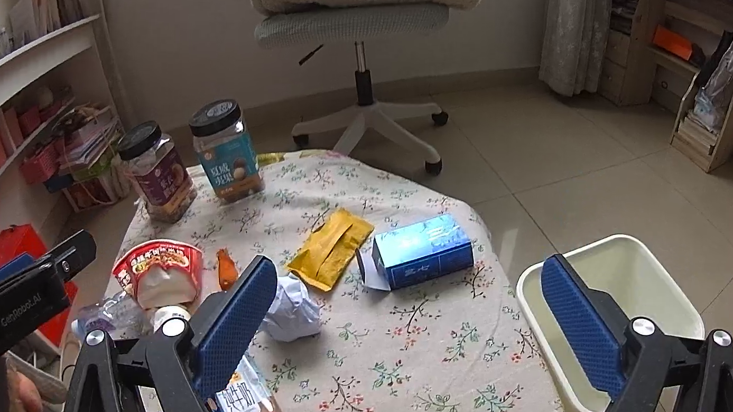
If each half of the frame held a separate inventory, which half's inventory, right or left, would contain the white bin at (617, 265)? Answer: Right
Taking x to grow rightward, would the offset dx = x_object - x_centre for the blue-label jar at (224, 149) be negative or positive? Answer: Negative
